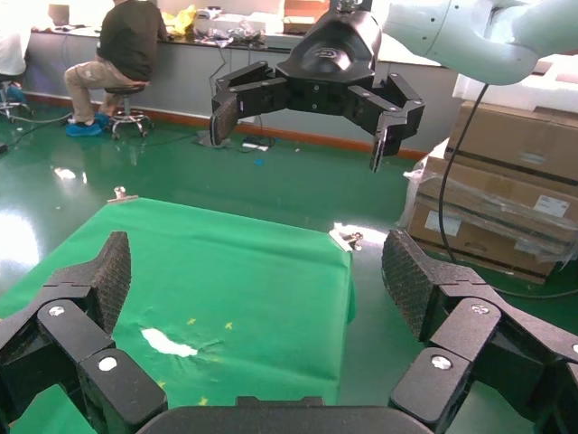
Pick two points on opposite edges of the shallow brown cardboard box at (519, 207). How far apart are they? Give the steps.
Physical span ≈ 20.1 cm
Endpoints: (514, 227), (526, 183)
Span in the image = √((526 - 514)² + (227 - 183)²) = 46 px
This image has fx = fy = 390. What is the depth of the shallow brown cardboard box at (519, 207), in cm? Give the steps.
Depth = focal length · physical span / span in the image = 390 · 20.1 / 46 = 170.4 cm
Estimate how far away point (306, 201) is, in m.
2.451
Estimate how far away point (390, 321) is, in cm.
160.6
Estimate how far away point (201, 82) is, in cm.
316.4
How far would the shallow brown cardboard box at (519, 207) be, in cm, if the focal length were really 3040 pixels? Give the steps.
Depth = focal length · physical span / span in the image = 3040 · 20.1 / 46 = 1328.3 cm
